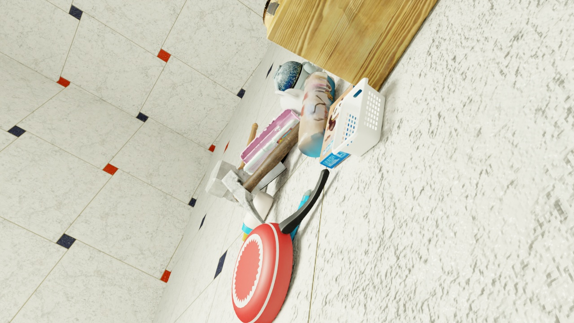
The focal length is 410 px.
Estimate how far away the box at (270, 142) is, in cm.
111.2
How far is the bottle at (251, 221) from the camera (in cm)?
110.6
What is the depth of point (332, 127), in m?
0.783
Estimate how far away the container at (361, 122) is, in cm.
70.6
